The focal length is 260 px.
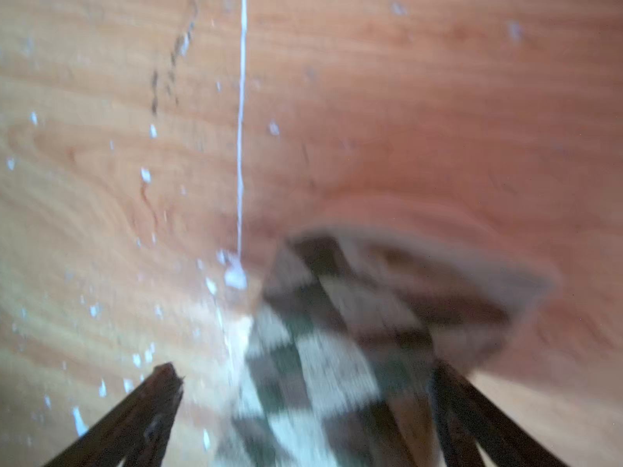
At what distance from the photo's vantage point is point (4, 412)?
6.64 inches

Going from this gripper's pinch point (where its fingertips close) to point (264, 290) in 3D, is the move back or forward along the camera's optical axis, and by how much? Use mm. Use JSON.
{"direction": "forward", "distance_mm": 21}

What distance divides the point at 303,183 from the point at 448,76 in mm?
61

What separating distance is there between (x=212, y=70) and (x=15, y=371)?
21.0 cm

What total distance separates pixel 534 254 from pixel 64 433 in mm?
265

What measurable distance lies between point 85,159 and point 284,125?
0.099m

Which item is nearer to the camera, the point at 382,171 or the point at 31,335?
the point at 382,171

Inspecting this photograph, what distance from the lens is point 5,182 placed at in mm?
133

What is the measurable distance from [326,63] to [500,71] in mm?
58

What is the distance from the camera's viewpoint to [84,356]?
0.476 ft

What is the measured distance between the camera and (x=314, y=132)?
100 millimetres

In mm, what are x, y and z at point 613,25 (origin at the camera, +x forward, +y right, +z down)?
(79, 90, -58)

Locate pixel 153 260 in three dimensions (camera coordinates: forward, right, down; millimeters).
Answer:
(124, -76, 12)

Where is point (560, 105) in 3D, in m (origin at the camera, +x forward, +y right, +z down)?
(0.085, 0.080, -0.039)

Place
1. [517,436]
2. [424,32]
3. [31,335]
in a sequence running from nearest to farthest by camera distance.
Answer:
[517,436] < [424,32] < [31,335]

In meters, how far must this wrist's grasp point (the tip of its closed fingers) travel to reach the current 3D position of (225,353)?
0.050

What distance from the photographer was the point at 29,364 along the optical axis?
0.155 metres

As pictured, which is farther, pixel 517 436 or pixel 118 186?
pixel 118 186

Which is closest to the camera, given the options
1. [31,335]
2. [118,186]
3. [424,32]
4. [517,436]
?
[517,436]

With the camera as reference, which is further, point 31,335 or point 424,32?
point 31,335

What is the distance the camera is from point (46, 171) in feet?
0.414

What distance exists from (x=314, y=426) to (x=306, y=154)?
10.0 centimetres

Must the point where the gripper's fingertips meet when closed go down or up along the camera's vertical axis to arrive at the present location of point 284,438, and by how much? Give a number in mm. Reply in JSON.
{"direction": "down", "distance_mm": 31}

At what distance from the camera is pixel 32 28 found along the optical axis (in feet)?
0.370

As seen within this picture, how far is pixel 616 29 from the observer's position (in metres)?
0.079

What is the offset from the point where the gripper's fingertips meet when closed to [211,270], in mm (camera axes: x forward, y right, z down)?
(24, -42, -32)

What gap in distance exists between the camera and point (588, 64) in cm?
8.1
